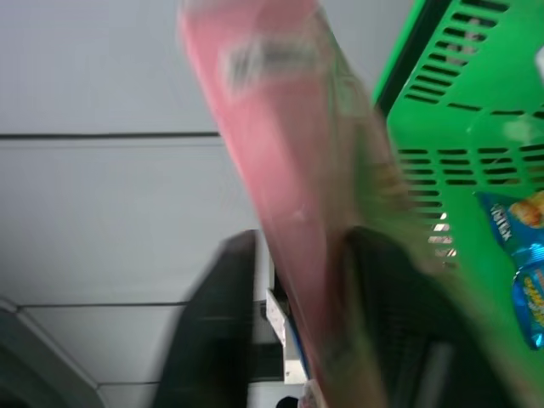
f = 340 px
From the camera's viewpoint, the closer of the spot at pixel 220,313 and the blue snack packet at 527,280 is the spot at pixel 220,313.
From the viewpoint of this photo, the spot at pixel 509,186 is 317 millimeters away.
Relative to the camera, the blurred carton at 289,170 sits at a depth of 84 millimeters.
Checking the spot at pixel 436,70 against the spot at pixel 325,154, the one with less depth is the spot at pixel 325,154.
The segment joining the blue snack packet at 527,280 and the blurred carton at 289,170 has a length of 294 millimeters.
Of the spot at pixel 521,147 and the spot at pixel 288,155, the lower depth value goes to the spot at pixel 288,155.
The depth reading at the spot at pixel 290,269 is 86 millimeters.
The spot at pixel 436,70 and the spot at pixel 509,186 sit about 133 millimeters from each other.
